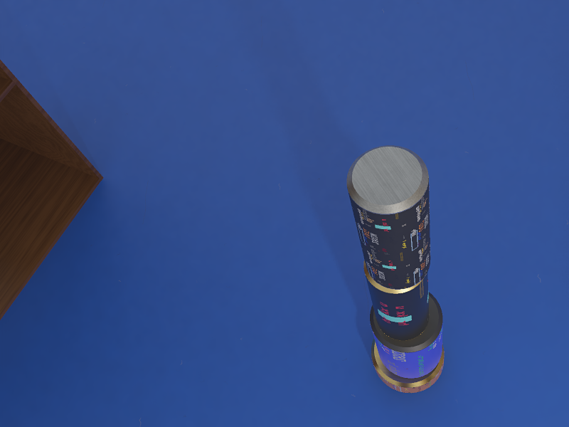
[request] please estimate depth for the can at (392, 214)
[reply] 38cm
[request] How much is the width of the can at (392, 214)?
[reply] 5cm
